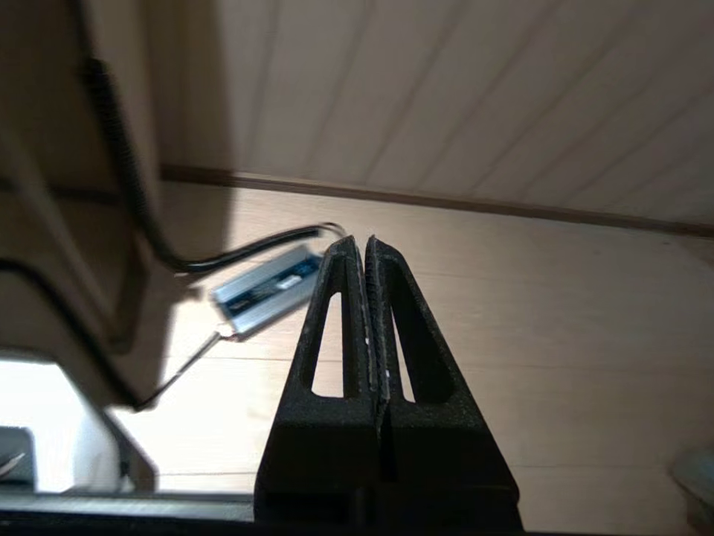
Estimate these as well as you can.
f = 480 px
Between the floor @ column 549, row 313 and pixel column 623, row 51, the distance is 66 cm.
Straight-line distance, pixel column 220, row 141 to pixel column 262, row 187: 17 cm.
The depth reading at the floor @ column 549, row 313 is 128 cm.
